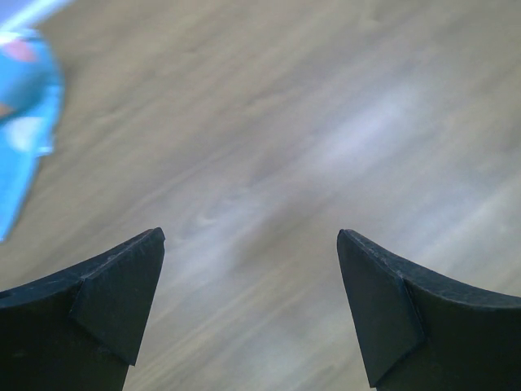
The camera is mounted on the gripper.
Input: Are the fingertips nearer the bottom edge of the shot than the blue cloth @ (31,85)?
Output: Yes
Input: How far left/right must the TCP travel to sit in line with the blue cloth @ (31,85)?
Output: Left by 24.4 cm
